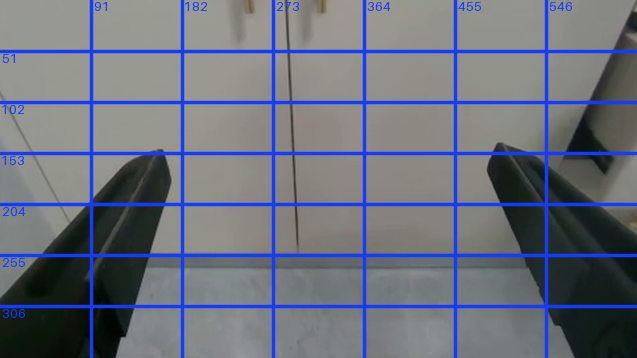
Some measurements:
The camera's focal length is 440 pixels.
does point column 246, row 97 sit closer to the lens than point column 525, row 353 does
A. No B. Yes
B.
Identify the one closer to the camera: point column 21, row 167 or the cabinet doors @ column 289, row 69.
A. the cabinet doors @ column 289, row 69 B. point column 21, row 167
A.
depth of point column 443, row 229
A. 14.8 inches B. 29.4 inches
B.
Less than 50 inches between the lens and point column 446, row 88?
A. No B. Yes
B.
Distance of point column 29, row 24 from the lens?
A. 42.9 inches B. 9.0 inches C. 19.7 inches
C.
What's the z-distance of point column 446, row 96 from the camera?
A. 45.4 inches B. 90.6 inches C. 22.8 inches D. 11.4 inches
C.
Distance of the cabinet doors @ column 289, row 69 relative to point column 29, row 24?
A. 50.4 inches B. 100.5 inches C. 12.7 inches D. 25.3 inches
C.
